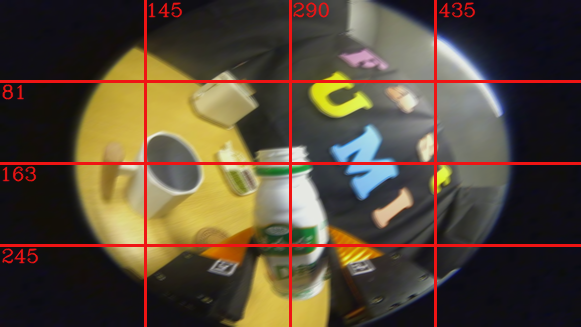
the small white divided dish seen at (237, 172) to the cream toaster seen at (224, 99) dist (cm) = 26
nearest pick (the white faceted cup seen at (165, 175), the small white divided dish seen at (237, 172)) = white faceted cup
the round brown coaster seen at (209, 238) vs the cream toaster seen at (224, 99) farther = cream toaster
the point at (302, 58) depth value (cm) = 67
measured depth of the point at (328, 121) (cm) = 68
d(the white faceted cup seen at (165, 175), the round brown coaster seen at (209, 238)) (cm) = 13
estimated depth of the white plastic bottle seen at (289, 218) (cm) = 9
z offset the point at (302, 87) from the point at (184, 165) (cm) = 55
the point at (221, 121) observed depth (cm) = 47
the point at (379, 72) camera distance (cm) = 63
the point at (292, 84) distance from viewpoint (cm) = 69
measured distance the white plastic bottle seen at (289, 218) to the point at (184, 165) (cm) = 14
